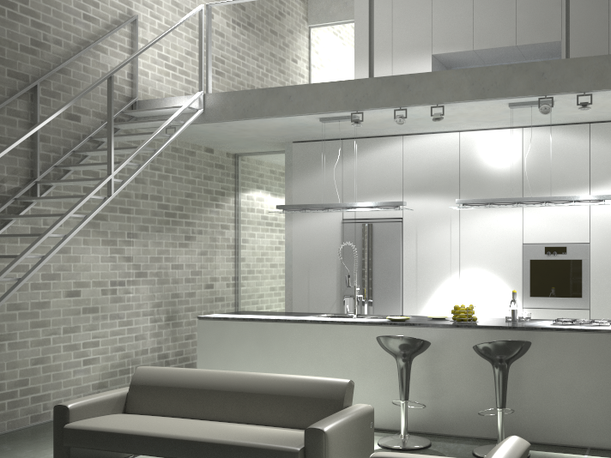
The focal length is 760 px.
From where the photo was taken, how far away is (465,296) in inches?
330

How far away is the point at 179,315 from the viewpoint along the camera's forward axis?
9280 millimetres

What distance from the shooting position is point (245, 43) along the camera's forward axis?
10827 millimetres

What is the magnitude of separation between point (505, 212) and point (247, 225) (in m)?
3.67

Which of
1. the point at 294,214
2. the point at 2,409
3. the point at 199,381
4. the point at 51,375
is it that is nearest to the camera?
the point at 199,381

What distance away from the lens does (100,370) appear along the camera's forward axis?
8014 millimetres

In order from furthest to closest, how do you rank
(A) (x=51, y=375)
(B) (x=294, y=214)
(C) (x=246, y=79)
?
(C) (x=246, y=79) > (B) (x=294, y=214) > (A) (x=51, y=375)

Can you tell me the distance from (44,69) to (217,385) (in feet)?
12.2

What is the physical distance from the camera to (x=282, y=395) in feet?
17.4

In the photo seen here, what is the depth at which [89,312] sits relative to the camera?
25.9 feet

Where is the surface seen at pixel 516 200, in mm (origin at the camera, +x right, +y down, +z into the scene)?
(1951, -268, 6957)

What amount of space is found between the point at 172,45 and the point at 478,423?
572 centimetres

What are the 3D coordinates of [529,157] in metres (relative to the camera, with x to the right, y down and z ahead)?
(2.43, -0.78, 8.14)

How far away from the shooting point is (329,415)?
16.8ft

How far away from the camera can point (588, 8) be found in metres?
9.97

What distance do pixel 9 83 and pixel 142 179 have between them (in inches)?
78.2

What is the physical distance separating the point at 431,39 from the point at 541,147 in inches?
135

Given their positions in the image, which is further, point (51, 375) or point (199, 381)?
point (51, 375)

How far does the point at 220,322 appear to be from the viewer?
7.54 m

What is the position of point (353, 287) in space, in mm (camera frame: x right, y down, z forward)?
(563, 694, 8939)

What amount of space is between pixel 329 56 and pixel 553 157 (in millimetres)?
5443

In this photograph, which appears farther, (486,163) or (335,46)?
(335,46)

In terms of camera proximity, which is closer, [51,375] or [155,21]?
[51,375]
